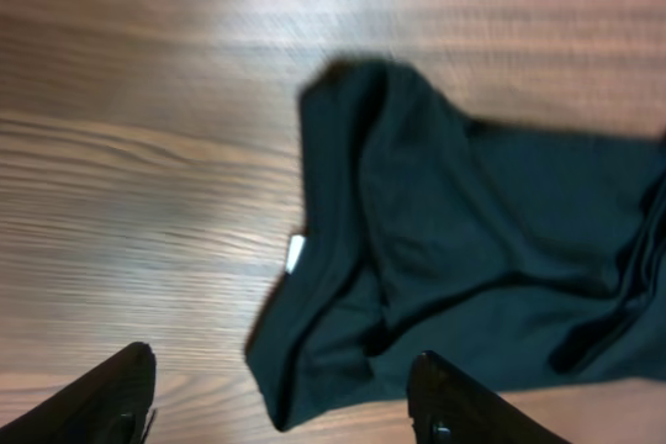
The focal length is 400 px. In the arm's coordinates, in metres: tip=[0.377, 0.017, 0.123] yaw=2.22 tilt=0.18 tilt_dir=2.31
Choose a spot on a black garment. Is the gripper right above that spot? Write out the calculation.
Black garment: pixel (490, 254)
Going straight down, the gripper lands at: (240, 181)
Gap right in the picture ~ 0.154 m
Gap up in the picture ~ -0.052 m
Picture right, in the arm's axes = (cos(yaw), sin(yaw)) = (cos(2.22), sin(2.22)) = (-0.605, 0.797)
Picture up, in the arm's axes = (-sin(yaw), cos(yaw)) = (-0.797, -0.605)
Move = gap right * picture right + gap up * picture up = 0.154 * (-0.605, 0.797) + (-0.052) * (-0.797, -0.605) = (-0.052, 0.154) m
Goal = tip + move = (0.377, 0.017) + (-0.052, 0.154) = (0.325, 0.171) m
Distance to move = sqrt((-0.052)**2 + 0.154**2) = 0.163 m
Lined up (within 0.02 m)? 0.163 >= 0.02, so no
